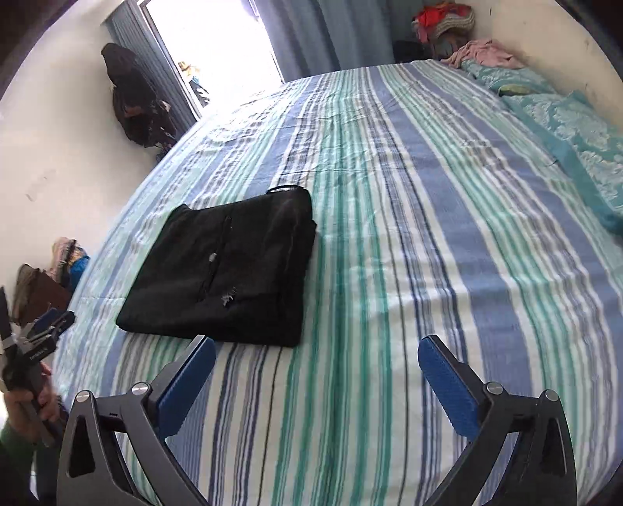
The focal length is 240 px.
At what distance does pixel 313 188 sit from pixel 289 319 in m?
0.25

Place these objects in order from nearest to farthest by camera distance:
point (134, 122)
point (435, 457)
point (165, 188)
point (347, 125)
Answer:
point (435, 457) → point (347, 125) → point (165, 188) → point (134, 122)

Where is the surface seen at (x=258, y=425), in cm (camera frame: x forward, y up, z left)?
(18.9, -15.1, 5.4)

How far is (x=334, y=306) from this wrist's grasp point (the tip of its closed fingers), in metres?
0.13

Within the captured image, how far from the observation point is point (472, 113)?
454 millimetres

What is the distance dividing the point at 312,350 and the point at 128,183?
8.429 feet

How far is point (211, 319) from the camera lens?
0.765 ft

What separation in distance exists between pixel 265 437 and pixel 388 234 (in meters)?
0.27

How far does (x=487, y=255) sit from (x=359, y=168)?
27.2 cm

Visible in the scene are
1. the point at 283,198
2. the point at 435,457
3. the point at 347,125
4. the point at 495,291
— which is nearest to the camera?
the point at 435,457

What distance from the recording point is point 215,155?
0.66 m

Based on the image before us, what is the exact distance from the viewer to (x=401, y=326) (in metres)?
0.22

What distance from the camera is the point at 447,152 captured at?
380mm

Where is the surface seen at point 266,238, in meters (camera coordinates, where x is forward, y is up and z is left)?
(0.259, 0.033, 0.053)

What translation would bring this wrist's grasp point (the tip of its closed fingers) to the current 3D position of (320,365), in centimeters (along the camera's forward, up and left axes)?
(8.7, -5.7, -0.4)

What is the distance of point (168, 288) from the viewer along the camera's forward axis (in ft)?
0.93

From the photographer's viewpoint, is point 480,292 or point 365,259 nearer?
point 480,292

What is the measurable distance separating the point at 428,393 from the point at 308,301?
0.16 m

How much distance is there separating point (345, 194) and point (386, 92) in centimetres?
63.3

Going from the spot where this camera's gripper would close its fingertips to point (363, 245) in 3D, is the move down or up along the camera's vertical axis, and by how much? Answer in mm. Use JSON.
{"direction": "up", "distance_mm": 65}

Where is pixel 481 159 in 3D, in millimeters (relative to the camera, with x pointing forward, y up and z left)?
(344, 208, -318)

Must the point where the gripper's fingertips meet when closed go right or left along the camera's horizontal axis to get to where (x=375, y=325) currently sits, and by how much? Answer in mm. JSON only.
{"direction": "right", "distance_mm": 58}

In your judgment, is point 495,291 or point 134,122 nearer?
point 495,291

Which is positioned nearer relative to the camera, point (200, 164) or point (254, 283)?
point (254, 283)

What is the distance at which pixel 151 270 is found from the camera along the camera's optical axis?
33.0cm

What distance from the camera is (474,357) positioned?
17.7cm

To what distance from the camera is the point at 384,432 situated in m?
0.16
